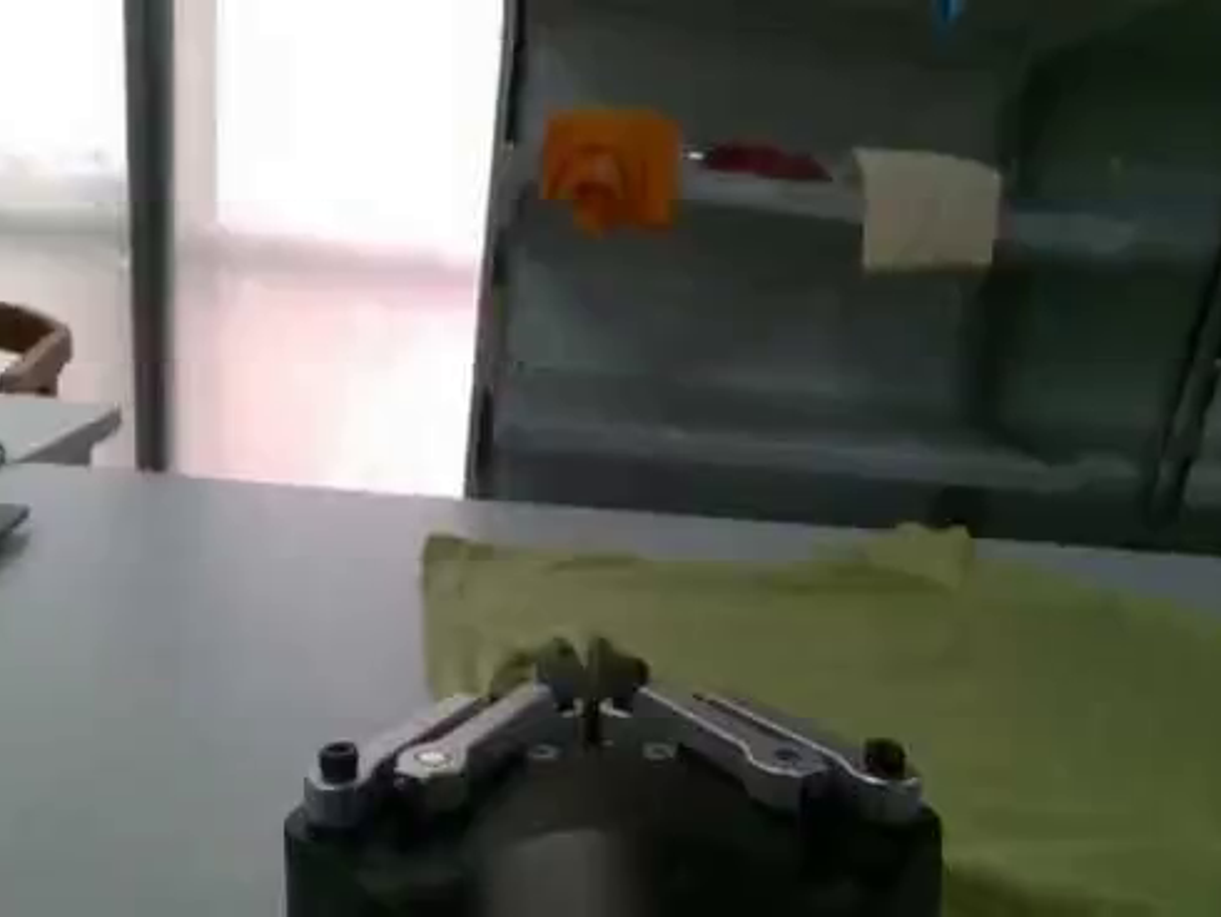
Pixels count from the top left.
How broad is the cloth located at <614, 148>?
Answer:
17.8 cm
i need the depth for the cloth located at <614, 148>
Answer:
106.4 cm
